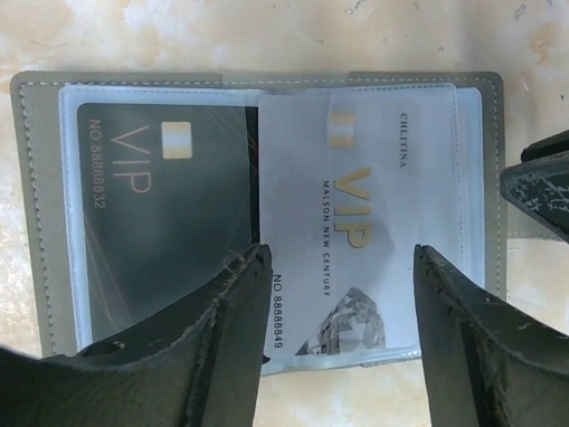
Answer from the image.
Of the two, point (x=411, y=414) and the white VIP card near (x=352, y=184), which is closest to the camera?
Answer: That would be the white VIP card near (x=352, y=184).
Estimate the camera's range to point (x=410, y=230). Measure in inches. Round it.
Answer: It's 6in away.
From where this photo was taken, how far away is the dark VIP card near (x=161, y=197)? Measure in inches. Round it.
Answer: That's 6in.
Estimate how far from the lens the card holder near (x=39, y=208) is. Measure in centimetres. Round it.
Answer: Close to 16cm.
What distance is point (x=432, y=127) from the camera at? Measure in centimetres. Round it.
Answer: 16cm.
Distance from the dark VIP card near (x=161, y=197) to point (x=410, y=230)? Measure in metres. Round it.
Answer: I'd say 0.08m.
